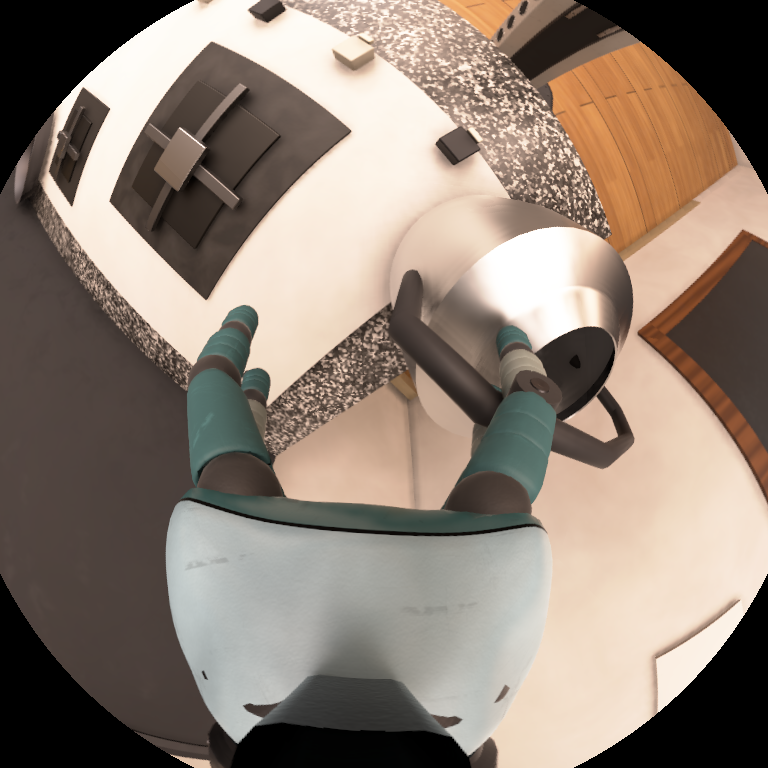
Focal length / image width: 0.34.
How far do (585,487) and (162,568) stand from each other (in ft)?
3.32

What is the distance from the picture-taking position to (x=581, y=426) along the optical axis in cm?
70.0

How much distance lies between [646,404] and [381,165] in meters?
0.98

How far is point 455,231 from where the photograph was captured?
0.15m

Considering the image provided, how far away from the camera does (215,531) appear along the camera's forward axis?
0.03 m

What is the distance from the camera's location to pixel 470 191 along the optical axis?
0.693 ft

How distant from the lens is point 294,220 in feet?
0.77

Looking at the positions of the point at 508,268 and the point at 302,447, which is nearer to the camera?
the point at 508,268

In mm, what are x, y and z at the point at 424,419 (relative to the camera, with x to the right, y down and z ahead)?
(208, 183, 1309)

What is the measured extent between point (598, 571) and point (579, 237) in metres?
0.80

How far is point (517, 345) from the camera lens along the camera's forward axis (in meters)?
0.10

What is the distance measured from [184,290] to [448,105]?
409mm

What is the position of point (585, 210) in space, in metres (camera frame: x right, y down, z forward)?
(0.264, -0.227, 0.209)

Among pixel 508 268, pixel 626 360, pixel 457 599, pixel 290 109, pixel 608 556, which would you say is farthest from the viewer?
pixel 626 360

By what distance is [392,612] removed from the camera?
0.02m

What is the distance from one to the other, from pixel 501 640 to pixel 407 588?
1.8 cm

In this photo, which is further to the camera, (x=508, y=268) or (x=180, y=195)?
(x=180, y=195)

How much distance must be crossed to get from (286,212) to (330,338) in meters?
0.17

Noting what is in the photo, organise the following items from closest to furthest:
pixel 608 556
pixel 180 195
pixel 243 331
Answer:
pixel 243 331 < pixel 180 195 < pixel 608 556

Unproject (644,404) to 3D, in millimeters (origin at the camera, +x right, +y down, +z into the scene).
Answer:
(865, 68, 543)

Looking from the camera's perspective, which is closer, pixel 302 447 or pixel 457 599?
pixel 457 599

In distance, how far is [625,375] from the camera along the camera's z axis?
2.130 feet

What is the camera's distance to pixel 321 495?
2.190ft
